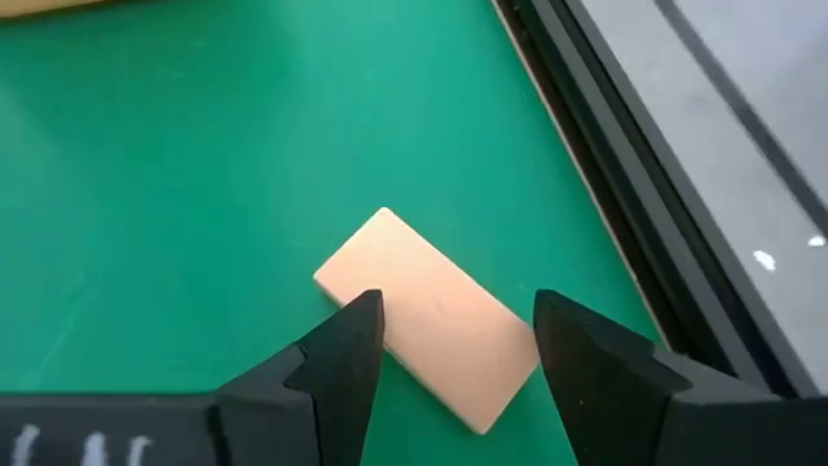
In the real world, how wide is the block at <458, 338>? No need to be exact.
29 mm

how long is the thing, the block at <458, 338>
No need to be exact.
59 mm

